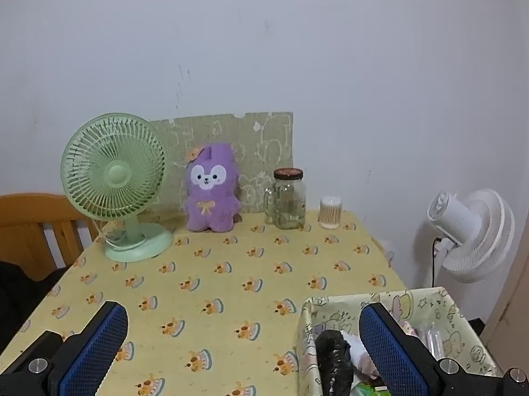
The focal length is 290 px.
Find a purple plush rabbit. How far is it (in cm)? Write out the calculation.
Location: (212, 205)
Endpoints: (212, 143), (212, 230)
Size in the image = 230 - 143 = 87 px
True size ≈ 22.5 cm
Distance = focal length × true size / size in the image = 290 × 22.5 / 87 = 75.0 cm
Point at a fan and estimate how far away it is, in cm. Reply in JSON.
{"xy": [112, 167], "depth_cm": 47.3}
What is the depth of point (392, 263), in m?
0.883
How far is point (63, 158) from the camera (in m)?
0.439
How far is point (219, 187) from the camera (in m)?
0.687
